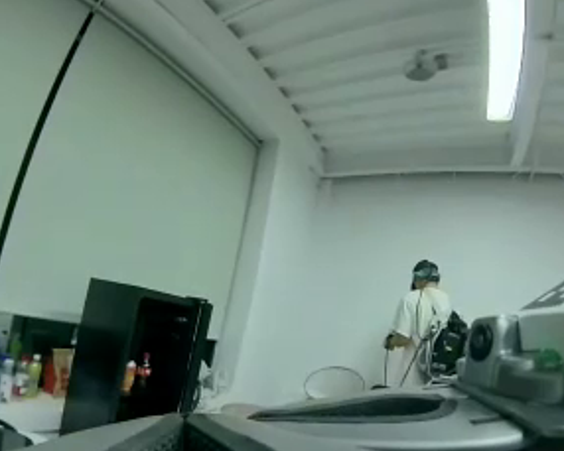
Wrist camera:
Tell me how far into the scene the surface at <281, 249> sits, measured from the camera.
Roughly 103 in.
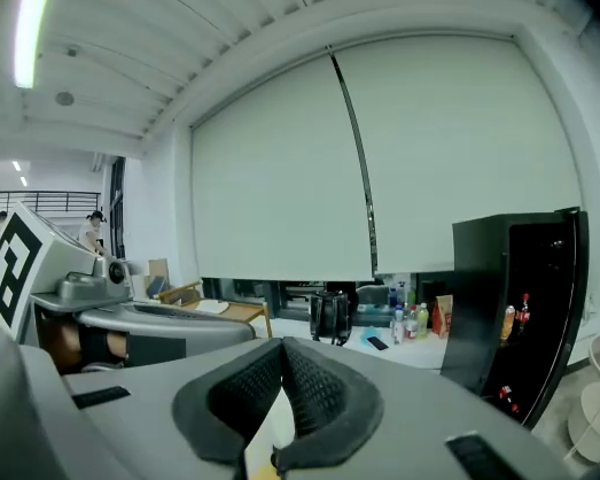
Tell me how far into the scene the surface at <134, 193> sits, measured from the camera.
Roughly 82 in.
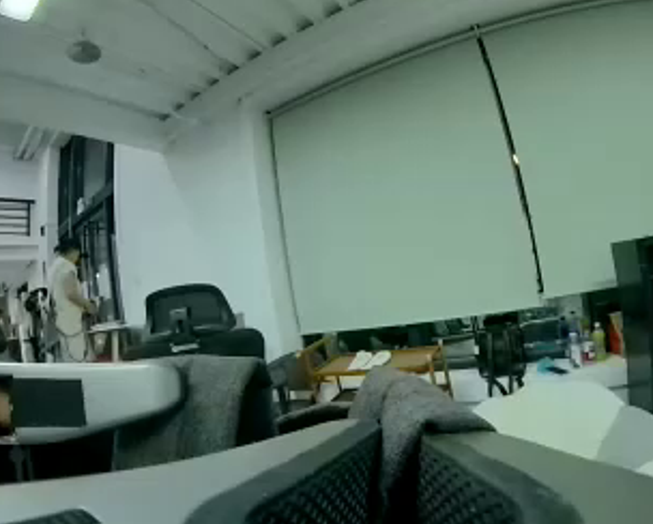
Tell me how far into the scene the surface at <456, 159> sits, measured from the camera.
Roughly 70 in.
